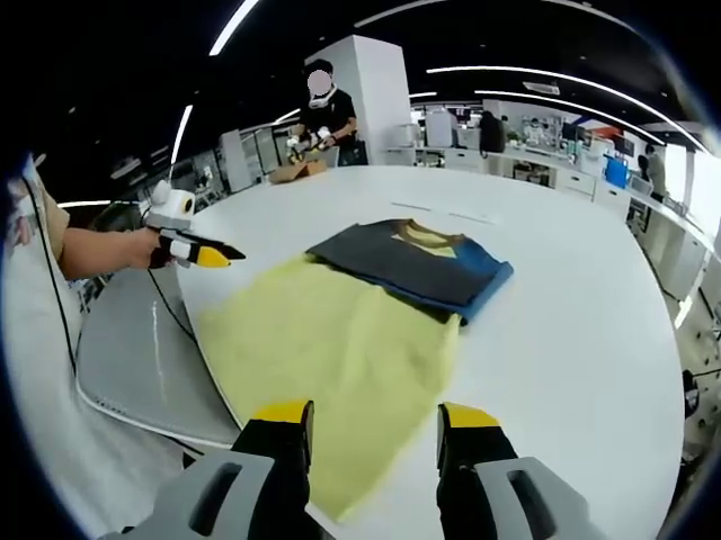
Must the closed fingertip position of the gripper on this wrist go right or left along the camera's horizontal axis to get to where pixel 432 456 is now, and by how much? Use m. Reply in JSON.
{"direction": "right", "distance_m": 0.037}

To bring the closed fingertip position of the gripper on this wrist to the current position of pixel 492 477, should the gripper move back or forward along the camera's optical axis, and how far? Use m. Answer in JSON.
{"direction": "back", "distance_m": 0.083}

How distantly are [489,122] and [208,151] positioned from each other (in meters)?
5.89

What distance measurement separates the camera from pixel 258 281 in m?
0.38

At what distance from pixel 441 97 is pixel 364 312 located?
6799mm

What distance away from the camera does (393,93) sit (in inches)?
94.31

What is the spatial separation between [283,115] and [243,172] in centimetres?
180.7

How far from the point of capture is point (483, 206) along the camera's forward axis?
555mm

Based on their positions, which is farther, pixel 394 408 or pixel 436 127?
pixel 436 127

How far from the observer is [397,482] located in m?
0.14

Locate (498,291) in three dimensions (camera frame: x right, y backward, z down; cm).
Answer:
(17.5, -29.1, 0.1)

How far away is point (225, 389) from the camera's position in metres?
0.22

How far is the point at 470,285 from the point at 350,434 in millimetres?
221

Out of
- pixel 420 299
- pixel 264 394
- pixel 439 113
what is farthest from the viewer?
pixel 439 113

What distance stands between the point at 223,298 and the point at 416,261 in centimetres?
33.6

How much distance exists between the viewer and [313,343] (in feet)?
0.86

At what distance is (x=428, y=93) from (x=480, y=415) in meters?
6.85

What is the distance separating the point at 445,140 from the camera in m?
2.03

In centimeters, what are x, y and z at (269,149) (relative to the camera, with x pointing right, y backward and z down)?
(-258.3, -498.3, -368.2)

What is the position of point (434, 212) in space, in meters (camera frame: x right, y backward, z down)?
(0.158, -0.548, -0.194)

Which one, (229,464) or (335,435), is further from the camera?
(335,435)

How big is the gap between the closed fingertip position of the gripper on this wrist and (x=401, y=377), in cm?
9.1

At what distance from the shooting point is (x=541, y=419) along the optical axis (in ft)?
0.49

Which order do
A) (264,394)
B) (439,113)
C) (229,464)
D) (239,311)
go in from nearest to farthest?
(229,464)
(264,394)
(239,311)
(439,113)

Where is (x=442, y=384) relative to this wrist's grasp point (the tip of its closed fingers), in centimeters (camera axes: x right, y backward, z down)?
(5.5, -7.2, 3.0)

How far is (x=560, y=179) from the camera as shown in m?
1.43

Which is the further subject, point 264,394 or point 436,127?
point 436,127
